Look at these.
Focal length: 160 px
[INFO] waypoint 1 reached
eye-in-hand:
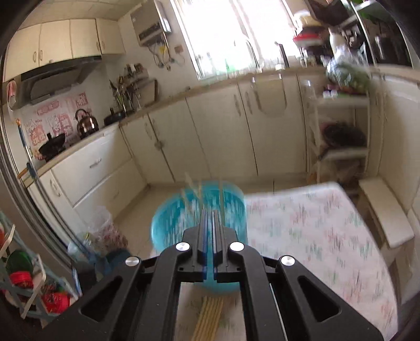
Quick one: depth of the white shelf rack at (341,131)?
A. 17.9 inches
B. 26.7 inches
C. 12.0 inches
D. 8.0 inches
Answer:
B
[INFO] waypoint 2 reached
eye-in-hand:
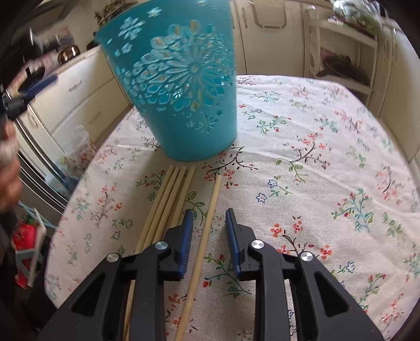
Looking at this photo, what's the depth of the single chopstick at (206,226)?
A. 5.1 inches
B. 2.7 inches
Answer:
A
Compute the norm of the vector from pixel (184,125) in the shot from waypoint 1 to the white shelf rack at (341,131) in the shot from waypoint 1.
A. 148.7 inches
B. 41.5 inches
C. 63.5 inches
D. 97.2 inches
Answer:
B
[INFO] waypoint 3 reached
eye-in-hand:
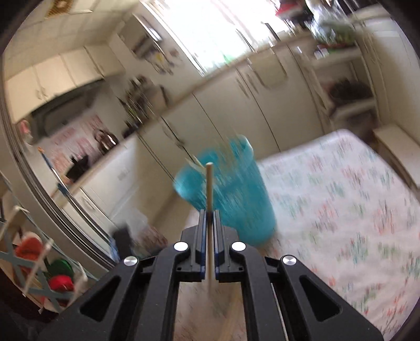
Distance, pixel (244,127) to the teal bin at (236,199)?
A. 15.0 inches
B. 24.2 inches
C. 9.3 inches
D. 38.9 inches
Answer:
D
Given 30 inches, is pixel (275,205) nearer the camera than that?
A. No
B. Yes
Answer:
B
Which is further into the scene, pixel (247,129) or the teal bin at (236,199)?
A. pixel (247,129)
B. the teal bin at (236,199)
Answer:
A
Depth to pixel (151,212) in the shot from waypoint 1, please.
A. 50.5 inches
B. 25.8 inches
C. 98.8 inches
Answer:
A
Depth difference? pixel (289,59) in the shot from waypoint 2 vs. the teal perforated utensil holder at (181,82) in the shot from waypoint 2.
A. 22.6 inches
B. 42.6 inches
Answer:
A
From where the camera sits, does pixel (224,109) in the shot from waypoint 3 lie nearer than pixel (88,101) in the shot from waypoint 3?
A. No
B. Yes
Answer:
B
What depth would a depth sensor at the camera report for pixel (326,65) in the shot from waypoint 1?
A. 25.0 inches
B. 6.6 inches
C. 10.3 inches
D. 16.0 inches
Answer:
A
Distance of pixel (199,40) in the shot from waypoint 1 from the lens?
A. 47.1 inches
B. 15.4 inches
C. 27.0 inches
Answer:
A
